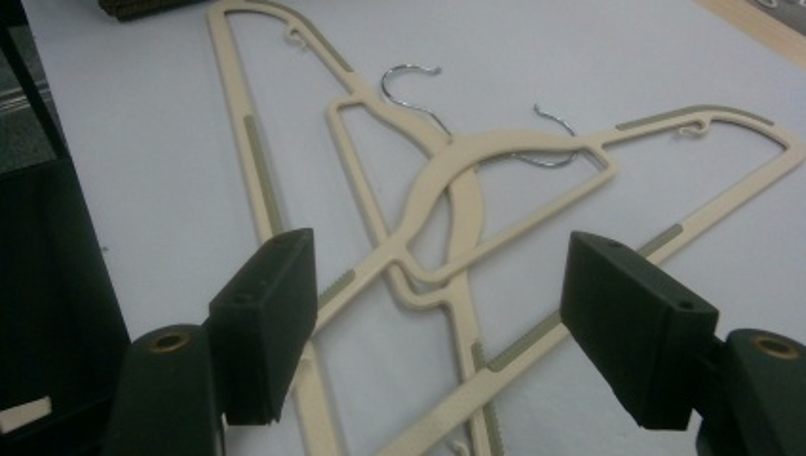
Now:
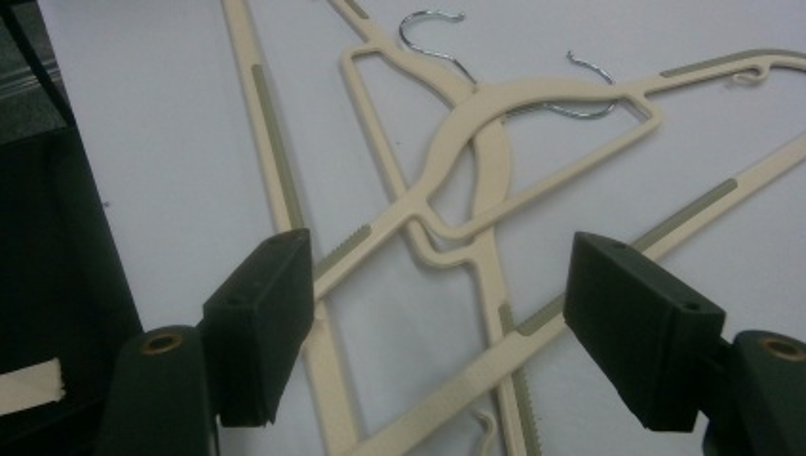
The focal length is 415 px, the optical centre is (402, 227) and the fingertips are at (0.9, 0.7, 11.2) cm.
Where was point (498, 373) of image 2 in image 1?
[471, 406]
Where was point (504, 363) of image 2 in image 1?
[476, 397]
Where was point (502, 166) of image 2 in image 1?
[475, 212]
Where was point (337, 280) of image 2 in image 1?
[325, 321]
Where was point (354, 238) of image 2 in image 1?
[340, 282]
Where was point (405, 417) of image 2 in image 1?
[387, 449]
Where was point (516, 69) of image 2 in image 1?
[487, 121]
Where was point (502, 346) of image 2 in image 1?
[474, 381]
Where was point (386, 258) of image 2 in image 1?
[370, 301]
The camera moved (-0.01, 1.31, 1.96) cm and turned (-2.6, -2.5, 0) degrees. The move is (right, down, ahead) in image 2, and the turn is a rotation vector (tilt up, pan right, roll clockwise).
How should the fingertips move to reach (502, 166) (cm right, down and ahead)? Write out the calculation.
Same point in image 1: (475, 212)
Lens distortion: small
Corrected for the turn = (475, 212) rotated by (2.6, 2.5, 0) degrees = (494, 193)
Parallax in y = 193 - 166 = 27 px
Pixels from centre = 193 - 227 = -34 px
Depth = (focal length * move down - pixels from centre * move ahead) / parallax = (415 * 1.31 - (-34) * 1.96) / 27 = (543.65 - (-66.64)) / 27 = 610.29 / 27 = 22.6 cm
Right of the camera = (x - centre x) * depth / focal length = (502 - 402) * 22.6 / 415 = 5.4 cm
Down from the camera = (y - centre y) * depth / focal length = (166 - 227) * 22.6 / 415 = -3.3 cm
Offset = (right, down, depth) - fingertips = (5.4, -3.3, 22.6) - (0.9, 0.7, 11.2) = (4.5, -4.0, 11.4) cm
Would the fingertips close on that exact spot? no
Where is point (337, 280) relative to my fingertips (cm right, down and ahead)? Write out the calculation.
Same point in image 1: (325, 321)
Lens distortion: small
Corrected for the turn = (325, 321) rotated by (2.6, 2.5, 0) degrees = (344, 301)
Parallax in y = 301 - 280 = 21 px
Pixels from centre = 301 - 227 = 74 px
Depth = (focal length * move down - pixels from centre * move ahead) / parallax = (415 * 1.31 - 74 * 1.96) / 21 = (543.65 - 145.04) / 21 = 398.61 / 21 = 19.0 cm
Right of the camera = (x - centre x) * depth / focal length = (337 - 402) * 19.0 / 415 = -3.0 cm
Down from the camera = (y - centre y) * depth / focal length = (280 - 227) * 19.0 / 415 = 2.4 cm
Offset = (right, down, depth) - fingertips = (-3.0, 2.4, 19.0) - (0.9, 0.7, 11.2) = (-3.9, 1.7, 7.8) cm
Would the fingertips close on that exact spot? no
